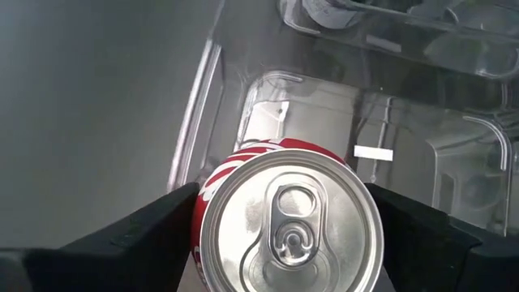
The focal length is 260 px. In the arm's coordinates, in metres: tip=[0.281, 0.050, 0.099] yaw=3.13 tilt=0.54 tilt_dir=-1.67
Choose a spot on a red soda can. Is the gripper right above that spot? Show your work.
Red soda can: pixel (289, 223)
Spot straight below the gripper: (286, 194)
Offset right in the picture ≈ -0.003 m
Offset up in the picture ≈ -0.010 m
Picture right, in the arm's axes = (cos(yaw), sin(yaw)) = (cos(3.13), sin(3.13)) = (-1.000, 0.012)
Picture up, in the arm's axes = (-sin(yaw), cos(yaw)) = (-0.012, -1.000)
Move = offset right × picture right + offset up × picture up = -0.003 × (-1.000, 0.012) + (-0.010) × (-0.012, -1.000) = (0.003, 0.010) m
New position = tip + move = (0.281, 0.050) + (0.003, 0.010) = (0.284, 0.060) m
Distance to move = √(0.003² + 0.010²) = 0.010 m
Lined up (within 0.02 m)? 0.010 < 0.02, so yes
